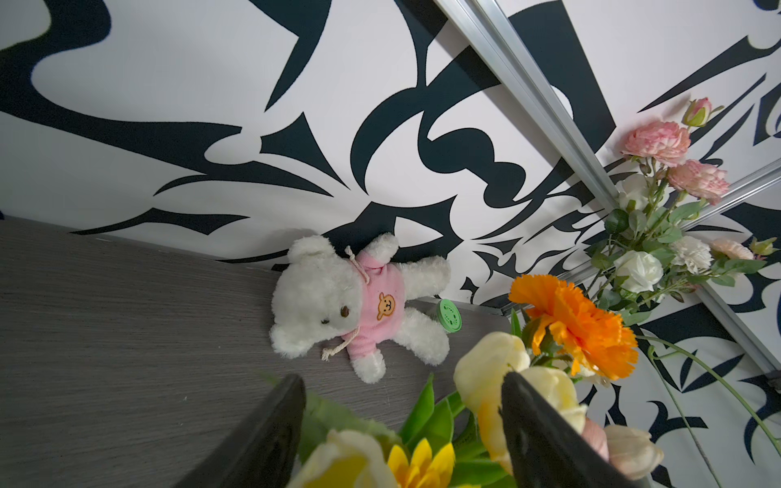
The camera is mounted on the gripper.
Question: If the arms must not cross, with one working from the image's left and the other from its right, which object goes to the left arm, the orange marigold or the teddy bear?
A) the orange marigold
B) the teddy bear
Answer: B

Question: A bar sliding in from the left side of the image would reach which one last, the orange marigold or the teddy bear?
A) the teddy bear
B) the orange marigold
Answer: B

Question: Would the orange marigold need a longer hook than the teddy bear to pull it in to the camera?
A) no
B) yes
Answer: A

